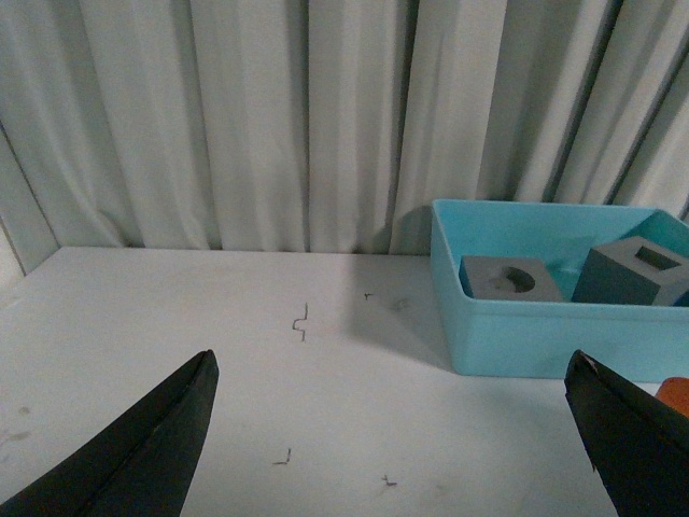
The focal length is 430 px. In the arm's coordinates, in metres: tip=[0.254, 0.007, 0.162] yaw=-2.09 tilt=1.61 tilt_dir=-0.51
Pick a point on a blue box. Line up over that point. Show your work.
Blue box: at (501, 338)
Going straight down, the gripper lands: below the image
Gap right in the image: about 0.151 m
Gap up in the image: about 0.254 m
Image right, in the arm's axes = (cos(yaw), sin(yaw)) = (cos(-2.09), sin(-2.09)) = (-0.496, -0.868)
Image up, in the arm's axes = (-sin(yaw), cos(yaw)) = (0.868, -0.496)
Move = gap right * image right + gap up * image up = 0.151 * (-0.496, -0.868) + 0.254 * (0.868, -0.496) = (0.146, -0.257) m
New position = tip + move = (0.254, 0.007) + (0.146, -0.257) = (0.400, -0.250) m
Length of the move = sqrt(0.146^2 + (-0.257)^2) = 0.296 m
Lined up before moving (within 0.02 m)? 0.296 >= 0.02, so no
